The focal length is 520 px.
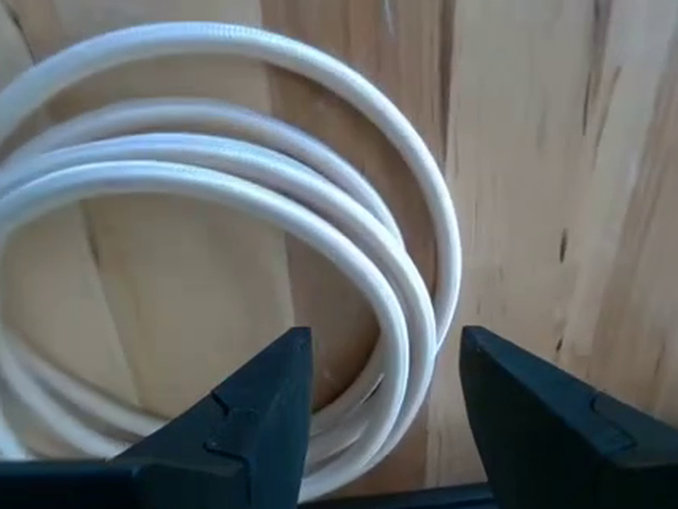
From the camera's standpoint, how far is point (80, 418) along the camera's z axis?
0.590ft

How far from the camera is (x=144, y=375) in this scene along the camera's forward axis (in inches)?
7.24

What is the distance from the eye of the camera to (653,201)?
16.0 centimetres

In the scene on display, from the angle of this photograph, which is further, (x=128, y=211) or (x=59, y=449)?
(x=59, y=449)

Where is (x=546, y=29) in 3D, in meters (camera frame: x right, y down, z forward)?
(0.054, -0.058, 0.133)

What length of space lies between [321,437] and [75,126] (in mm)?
120

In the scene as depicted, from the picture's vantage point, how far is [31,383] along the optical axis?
17.0 cm

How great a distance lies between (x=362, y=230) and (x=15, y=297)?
0.12 metres

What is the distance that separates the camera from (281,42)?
0.398 feet

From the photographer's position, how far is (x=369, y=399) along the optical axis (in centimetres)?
17.2

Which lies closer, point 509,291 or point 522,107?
point 522,107

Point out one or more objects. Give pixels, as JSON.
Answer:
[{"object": "white coiled USB cable", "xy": [142, 209]}]

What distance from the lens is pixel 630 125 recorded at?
0.15 m

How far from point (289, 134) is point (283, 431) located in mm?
83

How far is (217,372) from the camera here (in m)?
0.18

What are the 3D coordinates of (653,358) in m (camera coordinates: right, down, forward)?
(0.120, 0.039, 0.193)

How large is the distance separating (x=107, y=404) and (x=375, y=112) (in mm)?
138

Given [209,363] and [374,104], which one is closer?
[374,104]
